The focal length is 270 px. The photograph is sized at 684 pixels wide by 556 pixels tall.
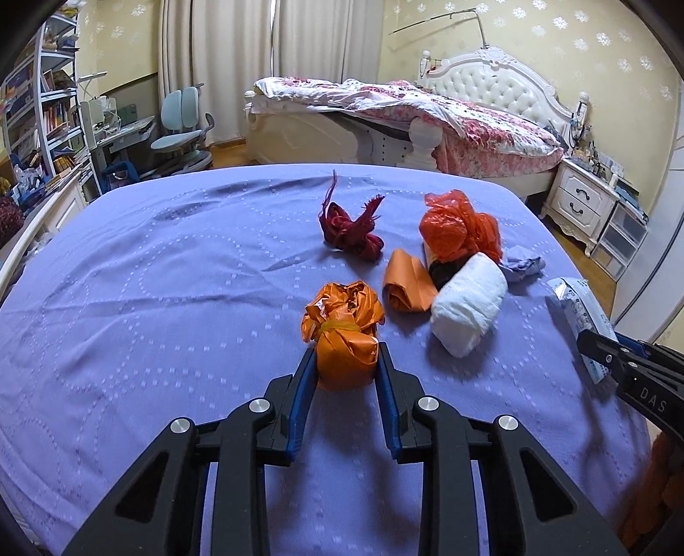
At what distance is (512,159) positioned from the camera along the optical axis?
93.4 centimetres

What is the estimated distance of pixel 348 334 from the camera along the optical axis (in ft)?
0.35

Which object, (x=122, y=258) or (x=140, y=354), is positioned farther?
(x=122, y=258)

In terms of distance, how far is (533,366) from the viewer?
13.8cm

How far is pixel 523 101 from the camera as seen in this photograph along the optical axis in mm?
1525

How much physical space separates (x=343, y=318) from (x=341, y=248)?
0.11 m

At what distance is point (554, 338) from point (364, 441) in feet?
0.53

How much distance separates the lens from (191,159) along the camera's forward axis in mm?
1890

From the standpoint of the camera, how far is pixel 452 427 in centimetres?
6.3

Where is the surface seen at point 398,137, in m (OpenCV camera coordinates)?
(0.154, -0.392, 0.658)

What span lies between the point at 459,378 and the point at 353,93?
948mm

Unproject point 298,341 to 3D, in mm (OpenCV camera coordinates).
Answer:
(-26, 37, 154)

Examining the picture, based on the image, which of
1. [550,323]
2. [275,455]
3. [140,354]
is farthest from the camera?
[550,323]

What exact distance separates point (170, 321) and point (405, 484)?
17.3 centimetres

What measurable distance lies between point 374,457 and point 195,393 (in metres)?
0.10

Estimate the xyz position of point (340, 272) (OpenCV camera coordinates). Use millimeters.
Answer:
(-1, -4, 198)

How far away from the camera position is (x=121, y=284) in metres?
0.18

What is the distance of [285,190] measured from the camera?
29.5 centimetres

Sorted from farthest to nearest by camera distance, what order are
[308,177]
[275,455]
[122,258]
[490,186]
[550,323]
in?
1. [490,186]
2. [308,177]
3. [122,258]
4. [550,323]
5. [275,455]

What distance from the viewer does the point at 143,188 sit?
33.7 cm

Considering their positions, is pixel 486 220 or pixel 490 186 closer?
pixel 486 220

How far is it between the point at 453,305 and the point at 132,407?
0.20 metres

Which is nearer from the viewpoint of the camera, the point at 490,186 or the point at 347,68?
the point at 490,186
